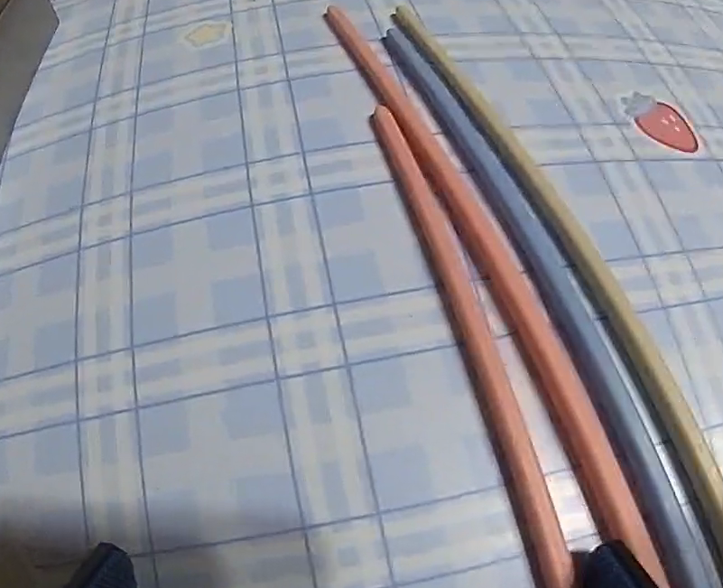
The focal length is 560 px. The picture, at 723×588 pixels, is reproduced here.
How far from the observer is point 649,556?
100 millimetres

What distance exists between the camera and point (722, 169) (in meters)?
0.160

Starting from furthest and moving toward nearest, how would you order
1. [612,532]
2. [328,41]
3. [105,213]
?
[328,41] > [105,213] > [612,532]

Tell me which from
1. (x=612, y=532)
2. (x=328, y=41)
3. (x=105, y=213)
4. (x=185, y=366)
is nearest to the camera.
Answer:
(x=612, y=532)

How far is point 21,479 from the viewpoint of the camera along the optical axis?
0.113 meters

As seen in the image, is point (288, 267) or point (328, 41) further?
point (328, 41)

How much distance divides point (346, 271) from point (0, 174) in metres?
0.128

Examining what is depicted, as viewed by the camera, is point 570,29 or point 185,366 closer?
point 185,366

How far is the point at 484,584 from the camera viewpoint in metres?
0.103

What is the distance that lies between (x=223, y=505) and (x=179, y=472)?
13mm

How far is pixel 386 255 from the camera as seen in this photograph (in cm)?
14.0

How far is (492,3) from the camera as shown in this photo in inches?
7.77

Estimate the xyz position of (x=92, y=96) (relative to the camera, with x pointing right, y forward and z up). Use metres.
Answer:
(-0.095, 0.175, 0.075)

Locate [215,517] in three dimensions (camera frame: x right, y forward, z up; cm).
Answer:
(-3.2, 11.0, -4.7)

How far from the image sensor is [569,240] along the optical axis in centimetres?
13.9

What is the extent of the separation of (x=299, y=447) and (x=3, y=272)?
10.5 cm

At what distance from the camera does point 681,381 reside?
12.5 cm

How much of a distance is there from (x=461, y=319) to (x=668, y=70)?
148mm

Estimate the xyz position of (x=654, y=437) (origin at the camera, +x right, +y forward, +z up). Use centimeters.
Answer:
(7.1, 11.7, -3.2)

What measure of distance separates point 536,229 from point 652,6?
0.537ft

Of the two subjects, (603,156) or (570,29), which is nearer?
(603,156)

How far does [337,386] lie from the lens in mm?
124

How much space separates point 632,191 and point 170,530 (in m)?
0.155
